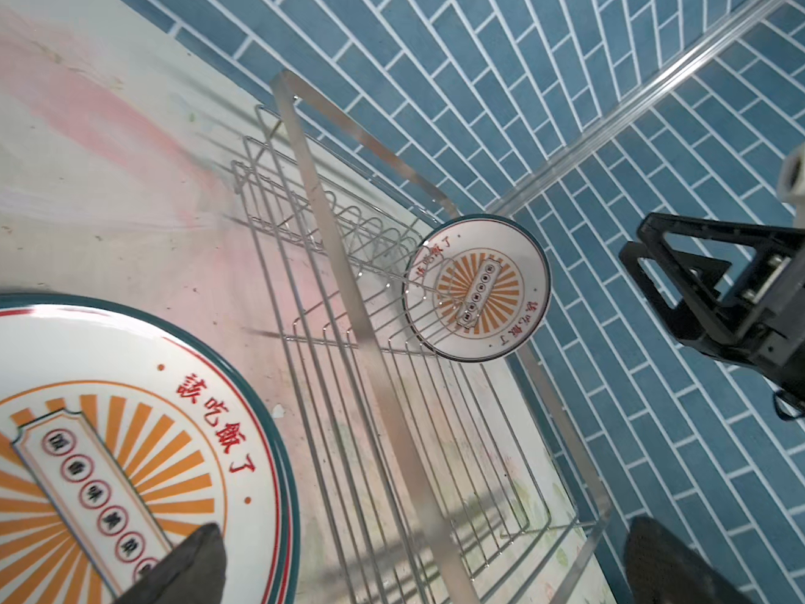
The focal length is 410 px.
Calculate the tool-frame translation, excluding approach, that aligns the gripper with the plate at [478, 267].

7.3cm right / 10.8cm down.

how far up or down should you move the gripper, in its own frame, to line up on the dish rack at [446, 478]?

25.0cm down.

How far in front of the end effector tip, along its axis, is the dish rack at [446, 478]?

23.7cm.

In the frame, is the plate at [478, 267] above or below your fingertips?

Above.

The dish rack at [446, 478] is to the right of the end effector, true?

Yes.

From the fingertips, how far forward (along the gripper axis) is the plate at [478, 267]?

41.1cm.

